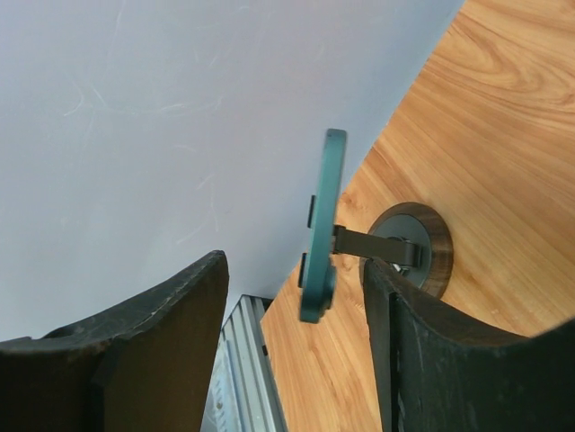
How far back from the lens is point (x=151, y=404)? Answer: 0.082 m, roughly.
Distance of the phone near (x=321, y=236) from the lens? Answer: Its depth is about 0.128 m.
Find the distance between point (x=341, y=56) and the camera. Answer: Maybe 0.369 m.
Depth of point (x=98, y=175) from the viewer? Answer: I'd estimate 0.385 m.
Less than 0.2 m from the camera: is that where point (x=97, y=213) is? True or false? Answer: false
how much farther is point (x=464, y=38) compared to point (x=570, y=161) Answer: Point (x=464, y=38) is 0.091 m farther back.
